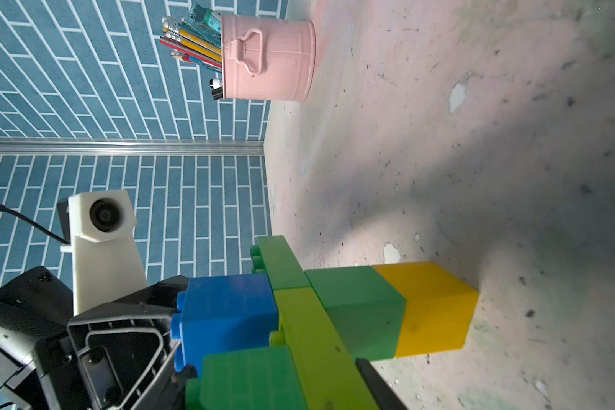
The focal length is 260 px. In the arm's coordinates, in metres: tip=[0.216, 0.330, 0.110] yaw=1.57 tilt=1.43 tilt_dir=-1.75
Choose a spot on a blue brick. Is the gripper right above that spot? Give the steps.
Blue brick: pixel (228, 316)
Where the gripper would land: (513, 345)
Offset right in the image ~ -0.012 m
Offset up in the image ~ 0.015 m
Image right, in the arm's axes = (cos(yaw), sin(yaw)) = (cos(1.57), sin(1.57)) = (0.001, 1.000)
Image up, in the arm's axes = (-sin(yaw), cos(yaw)) = (-1.000, 0.001)
Move = offset right * image right + offset up * image up = -0.012 * (0.001, 1.000) + 0.015 * (-1.000, 0.001) = (-0.015, -0.012) m
Goal = tip + move = (0.216, 0.330) + (-0.015, -0.012) = (0.201, 0.318) m
Distance to move = sqrt((-0.015)**2 + (-0.012)**2) = 0.019 m
Lined up (within 0.02 m)? 0.019 < 0.02, so yes
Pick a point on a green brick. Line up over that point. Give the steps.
Green brick: pixel (248, 392)
Where the gripper would land: (513, 345)
Offset right in the image ~ 0.020 m (as if seen from straight overhead; perspective puts the point's pixel left of the landing spot)
Offset up in the image ~ 0.014 m (as if seen from straight overhead; perspective puts the point's pixel below the landing spot)
Image right, in the arm's axes = (cos(yaw), sin(yaw)) = (cos(1.57), sin(1.57)) = (0.001, 1.000)
Image up, in the arm's axes = (-sin(yaw), cos(yaw)) = (-1.000, 0.001)
Move = offset right * image right + offset up * image up = 0.020 * (0.001, 1.000) + 0.014 * (-1.000, 0.001) = (-0.014, 0.020) m
Goal = tip + move = (0.216, 0.330) + (-0.014, 0.020) = (0.202, 0.350) m
Distance to move = sqrt((-0.014)**2 + 0.020**2) = 0.024 m
Lined up already (within 0.02 m)? 0.024 >= 0.02, so no
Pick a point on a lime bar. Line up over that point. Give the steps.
Lime bar: pixel (315, 345)
Where the gripper would land: (513, 345)
Offset right in the image ~ 0.009 m (as if seen from straight overhead; perspective puts the point's pixel left of the landing spot)
Offset up in the image ~ 0.016 m
Image right, in the arm's axes = (cos(yaw), sin(yaw)) = (cos(1.57), sin(1.57)) = (0.001, 1.000)
Image up, in the arm's axes = (-sin(yaw), cos(yaw)) = (-1.000, 0.001)
Move = offset right * image right + offset up * image up = 0.009 * (0.001, 1.000) + 0.016 * (-1.000, 0.001) = (-0.016, 0.009) m
Goal = tip + move = (0.216, 0.330) + (-0.016, 0.009) = (0.200, 0.339) m
Distance to move = sqrt((-0.016)**2 + 0.009**2) = 0.018 m
Lined up already (within 0.02 m)? 0.018 < 0.02, so yes
